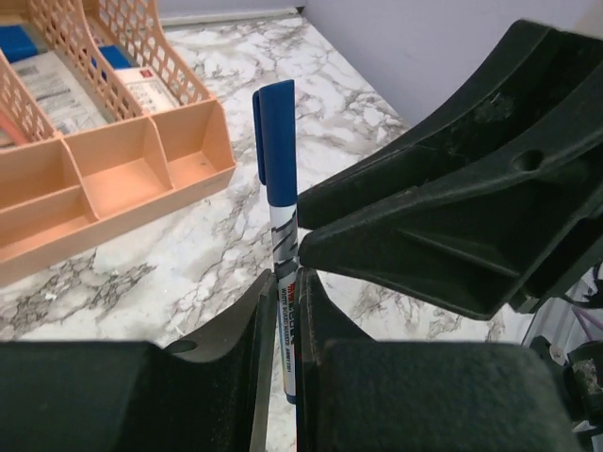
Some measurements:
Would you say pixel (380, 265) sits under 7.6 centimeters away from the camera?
No

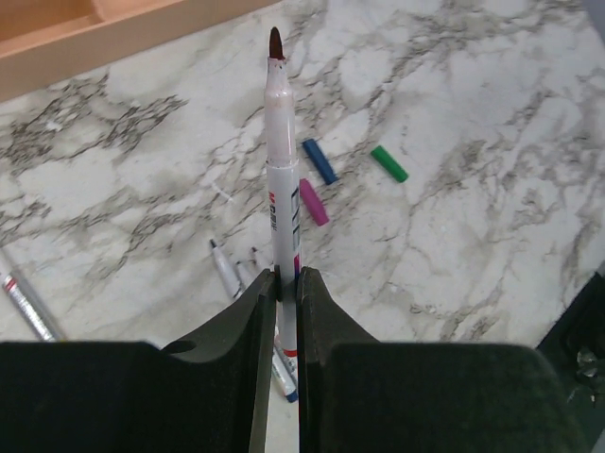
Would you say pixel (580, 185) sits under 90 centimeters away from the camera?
Yes

